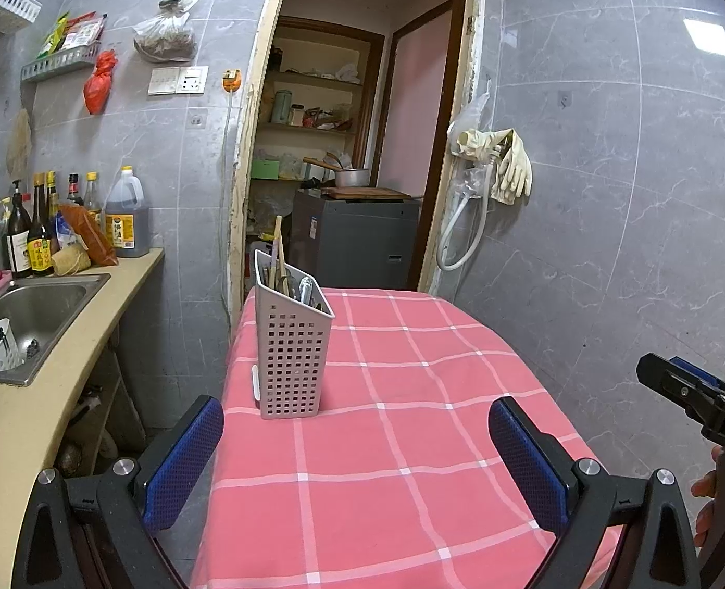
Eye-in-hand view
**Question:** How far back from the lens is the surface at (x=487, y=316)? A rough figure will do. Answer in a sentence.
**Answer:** The surface at (x=487, y=316) appears at a camera distance of 110 cm.

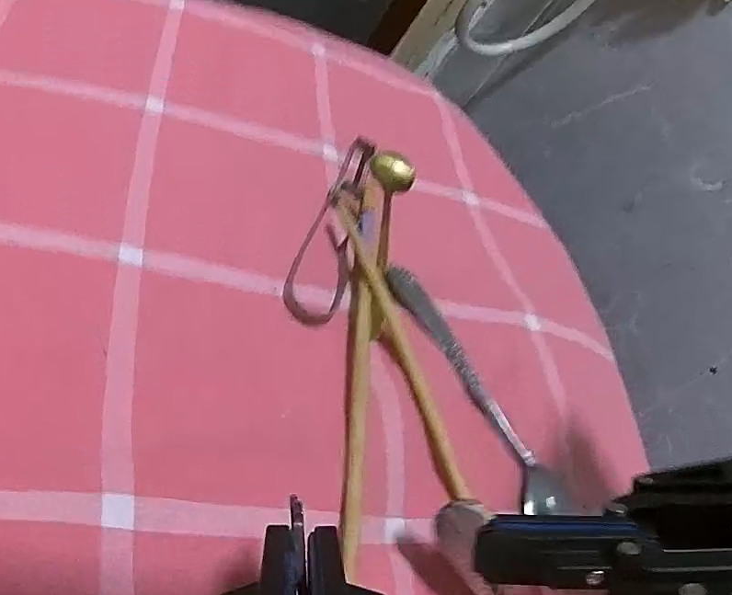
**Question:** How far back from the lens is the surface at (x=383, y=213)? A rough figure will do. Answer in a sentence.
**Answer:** The surface at (x=383, y=213) appears at a camera distance of 32 cm.

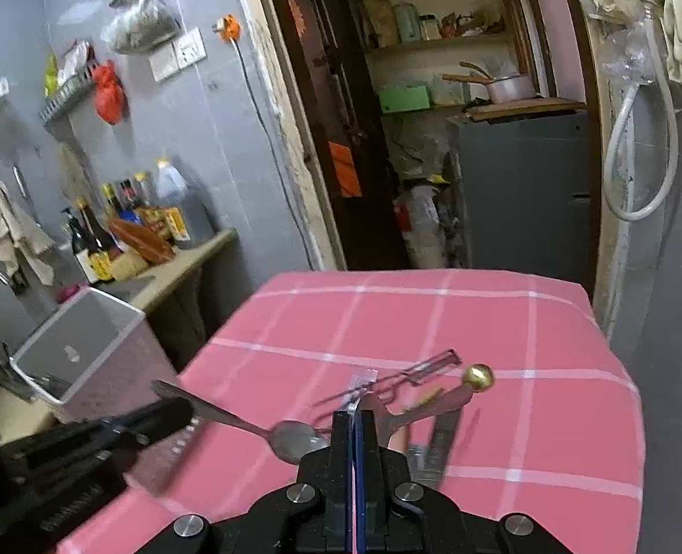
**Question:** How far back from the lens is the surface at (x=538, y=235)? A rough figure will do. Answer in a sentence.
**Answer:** The surface at (x=538, y=235) appears at a camera distance of 106 cm.

